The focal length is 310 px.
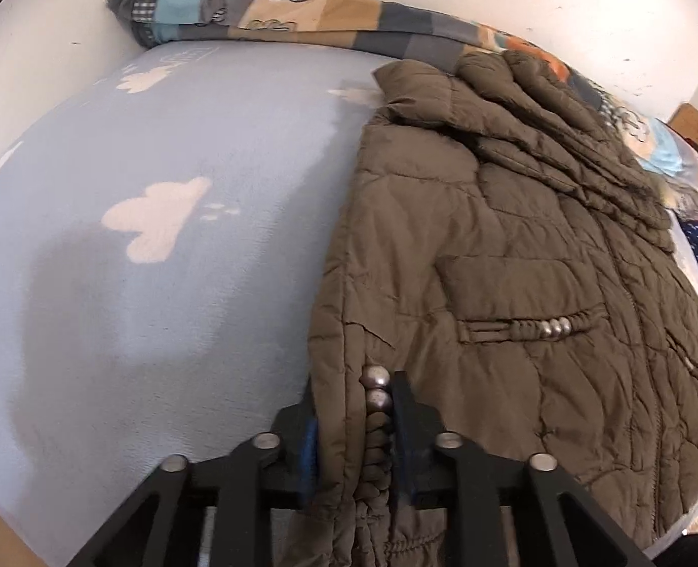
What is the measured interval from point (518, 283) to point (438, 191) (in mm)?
80

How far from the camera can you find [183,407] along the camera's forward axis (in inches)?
5.09

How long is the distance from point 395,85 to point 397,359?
29.1cm

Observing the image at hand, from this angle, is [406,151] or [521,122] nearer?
[406,151]

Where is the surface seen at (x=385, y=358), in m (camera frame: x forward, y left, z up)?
(0.128, -0.015, -0.032)

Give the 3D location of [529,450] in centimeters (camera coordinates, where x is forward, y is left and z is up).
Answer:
(11.3, -8.4, -7.7)

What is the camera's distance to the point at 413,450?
0.073m

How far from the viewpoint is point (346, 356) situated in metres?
0.117

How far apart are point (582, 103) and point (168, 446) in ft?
1.924

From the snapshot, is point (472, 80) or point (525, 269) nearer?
point (525, 269)

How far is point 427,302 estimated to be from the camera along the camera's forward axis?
0.506 feet

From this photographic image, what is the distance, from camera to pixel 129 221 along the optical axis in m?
0.187

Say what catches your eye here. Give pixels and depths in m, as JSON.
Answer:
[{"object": "blanket", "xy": [133, 286], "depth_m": 0.160}, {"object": "jacket", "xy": [503, 276], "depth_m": 0.167}]

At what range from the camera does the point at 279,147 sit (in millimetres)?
257

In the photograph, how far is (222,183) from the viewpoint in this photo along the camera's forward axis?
0.721ft

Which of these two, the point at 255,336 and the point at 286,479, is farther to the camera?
the point at 255,336

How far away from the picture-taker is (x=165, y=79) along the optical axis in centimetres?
34.5

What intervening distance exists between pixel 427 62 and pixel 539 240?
0.529m
